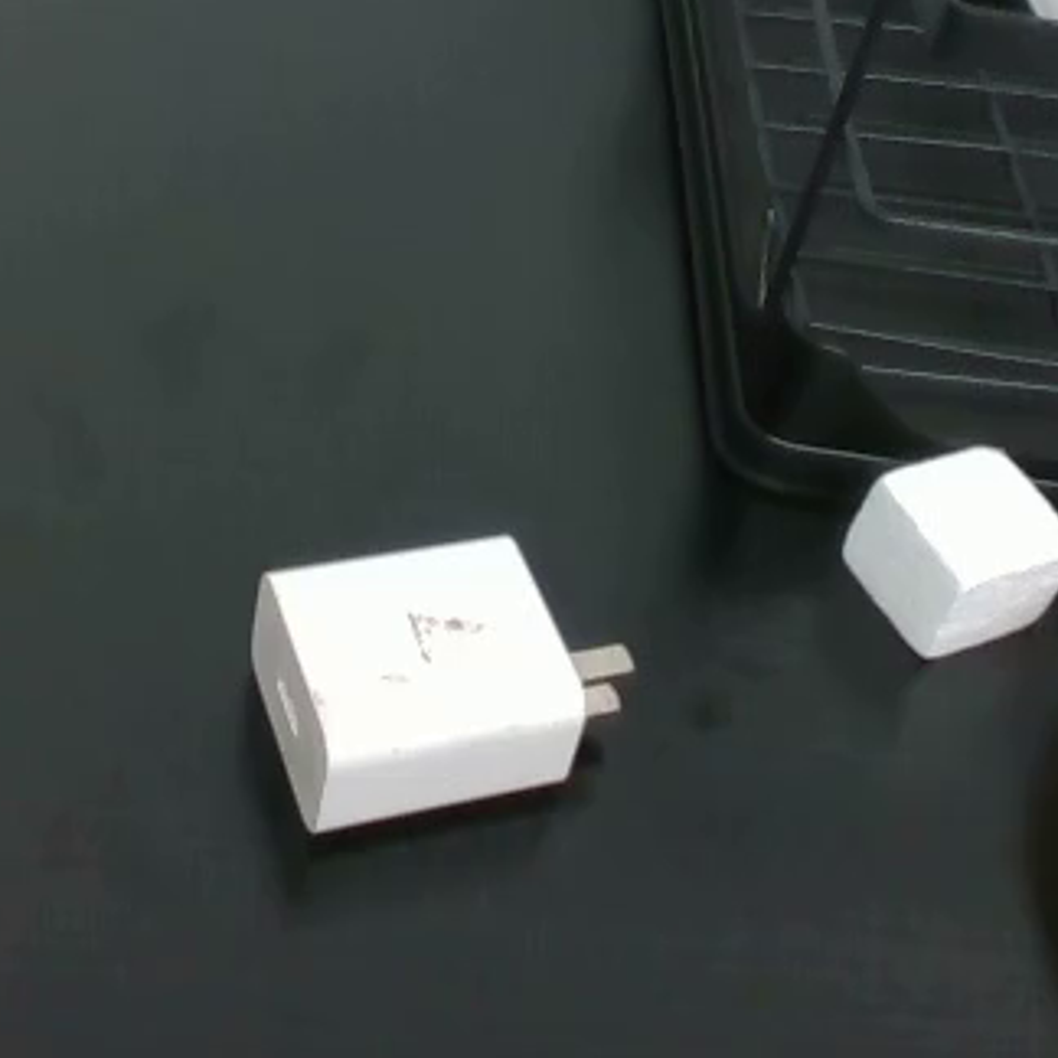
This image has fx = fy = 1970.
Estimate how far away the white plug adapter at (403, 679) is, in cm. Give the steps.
True size ≈ 5.9 cm
Edge pixels: (265, 709), (562, 647)
Apparent size = √((562 − 265)² + (709 − 647)²) = 303 px
Distance from the camera = focal length × true size / apparent size = 1970 × 5.9 / 303 = 38.4 cm
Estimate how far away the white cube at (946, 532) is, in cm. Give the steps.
True size ≈ 4.5 cm
Edge pixels: (898, 470), (1022, 629)
Apparent size = √((1022 − 898)² + (629 − 470)²) = 202 px
Distance from the camera = focal length × true size / apparent size = 1970 × 4.5 / 202 = 43.9 cm
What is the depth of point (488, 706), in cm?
36.7
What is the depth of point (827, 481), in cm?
46.8
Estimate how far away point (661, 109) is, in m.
0.594
